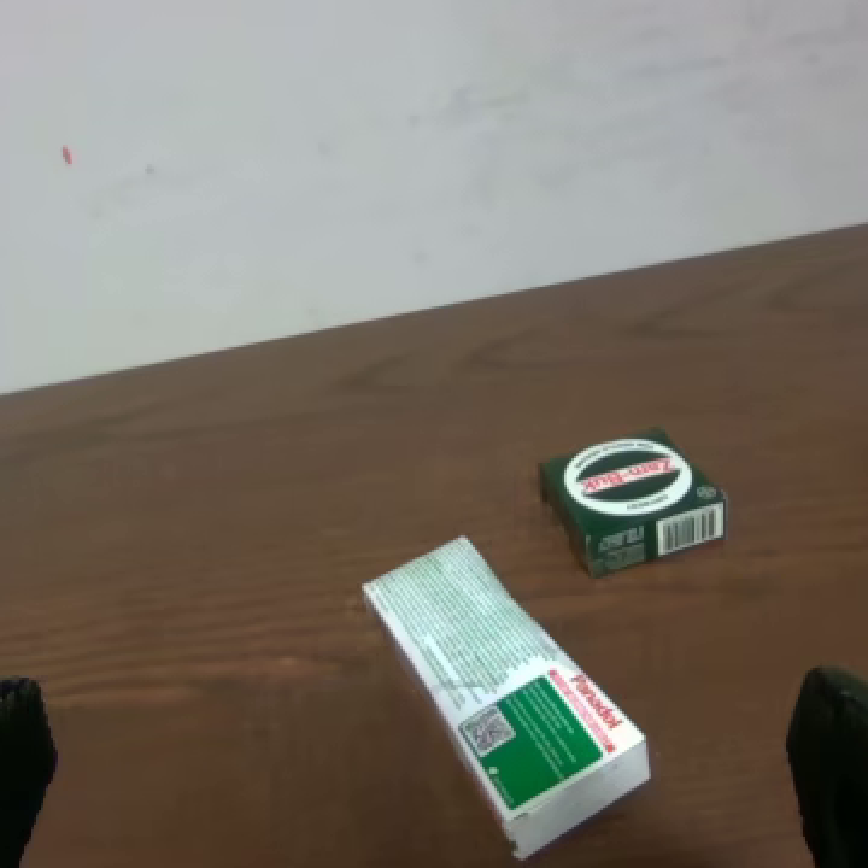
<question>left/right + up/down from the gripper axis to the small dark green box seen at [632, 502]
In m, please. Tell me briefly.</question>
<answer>You'd move 0.100 metres to the right and 0.102 metres down.</answer>
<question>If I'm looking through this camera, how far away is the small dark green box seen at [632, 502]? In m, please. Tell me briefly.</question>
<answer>That's 0.336 metres.</answer>
